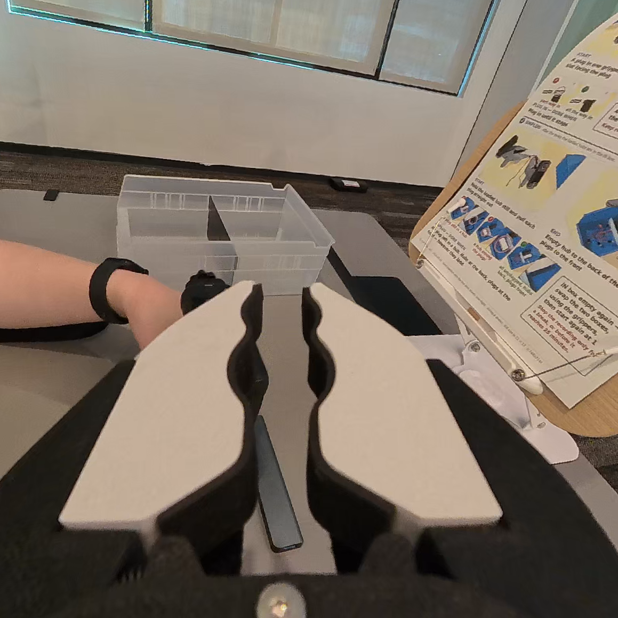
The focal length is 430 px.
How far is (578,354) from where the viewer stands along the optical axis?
384mm

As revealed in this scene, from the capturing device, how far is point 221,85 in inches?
108.10

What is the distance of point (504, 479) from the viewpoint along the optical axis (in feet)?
0.234

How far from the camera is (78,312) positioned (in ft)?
1.437

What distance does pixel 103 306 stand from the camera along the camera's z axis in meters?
0.416

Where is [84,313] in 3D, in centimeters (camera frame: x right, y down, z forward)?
(-23.6, 0.5, 43.7)

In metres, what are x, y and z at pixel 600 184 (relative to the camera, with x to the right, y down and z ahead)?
(0.267, -0.114, 0.412)

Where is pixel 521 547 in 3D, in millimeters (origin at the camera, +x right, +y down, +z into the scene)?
(29, 33, 62)

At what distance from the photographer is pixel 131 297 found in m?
0.392

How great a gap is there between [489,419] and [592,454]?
1.873m

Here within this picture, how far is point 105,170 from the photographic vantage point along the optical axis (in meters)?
2.666

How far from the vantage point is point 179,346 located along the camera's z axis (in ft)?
0.323

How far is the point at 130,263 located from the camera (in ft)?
1.397
